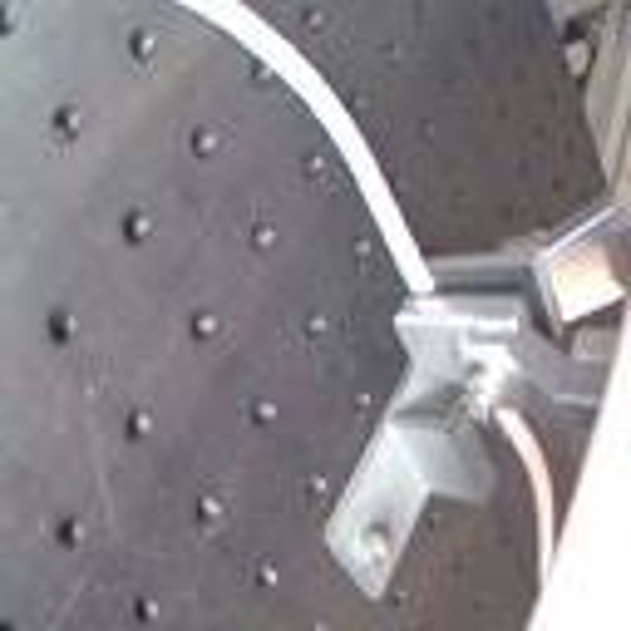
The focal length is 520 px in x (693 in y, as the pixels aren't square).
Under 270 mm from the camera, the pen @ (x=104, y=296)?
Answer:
I can't spot any pen.
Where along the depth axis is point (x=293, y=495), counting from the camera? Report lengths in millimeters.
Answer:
143 mm
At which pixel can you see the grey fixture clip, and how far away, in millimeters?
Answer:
(x=426, y=455), 161 mm
